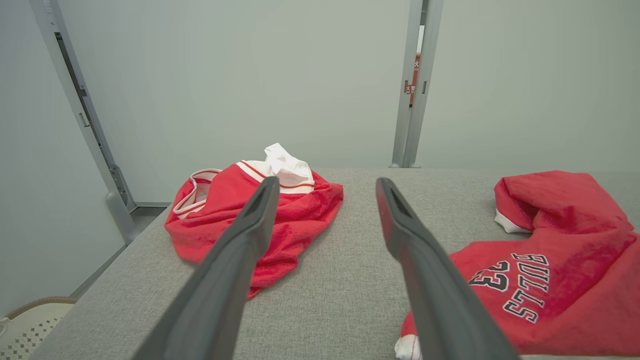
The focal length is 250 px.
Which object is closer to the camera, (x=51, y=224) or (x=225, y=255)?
(x=225, y=255)

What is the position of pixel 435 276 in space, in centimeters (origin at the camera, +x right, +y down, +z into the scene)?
(3.1, 2.8, 6.5)

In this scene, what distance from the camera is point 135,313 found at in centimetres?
22.6

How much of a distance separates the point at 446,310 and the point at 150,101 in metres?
0.909

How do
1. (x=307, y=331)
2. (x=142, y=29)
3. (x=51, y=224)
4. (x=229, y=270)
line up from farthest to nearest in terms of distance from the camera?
(x=142, y=29)
(x=51, y=224)
(x=307, y=331)
(x=229, y=270)

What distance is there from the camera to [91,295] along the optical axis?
251 mm

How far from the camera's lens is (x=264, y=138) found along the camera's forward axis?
771 millimetres

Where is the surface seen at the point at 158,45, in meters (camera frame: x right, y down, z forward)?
(-0.452, -0.355, 0.662)

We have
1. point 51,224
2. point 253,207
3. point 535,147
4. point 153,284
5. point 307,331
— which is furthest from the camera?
point 535,147

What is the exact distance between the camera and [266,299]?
0.233 meters

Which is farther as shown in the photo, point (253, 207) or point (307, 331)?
point (307, 331)

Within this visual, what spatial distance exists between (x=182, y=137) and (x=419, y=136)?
75.6 centimetres

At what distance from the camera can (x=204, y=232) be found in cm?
26.6

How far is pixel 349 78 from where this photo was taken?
26.93 inches

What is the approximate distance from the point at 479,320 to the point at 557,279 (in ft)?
0.691

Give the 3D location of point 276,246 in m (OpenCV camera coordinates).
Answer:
(-0.044, 0.076, 0.248)

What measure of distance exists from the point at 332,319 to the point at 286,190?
0.177m

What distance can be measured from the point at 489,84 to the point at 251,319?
801 millimetres

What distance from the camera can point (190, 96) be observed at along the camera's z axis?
722mm

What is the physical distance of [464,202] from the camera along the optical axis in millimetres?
359

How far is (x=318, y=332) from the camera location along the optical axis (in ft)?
0.678

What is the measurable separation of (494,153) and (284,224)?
2.578 ft

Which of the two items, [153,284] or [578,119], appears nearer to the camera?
[153,284]
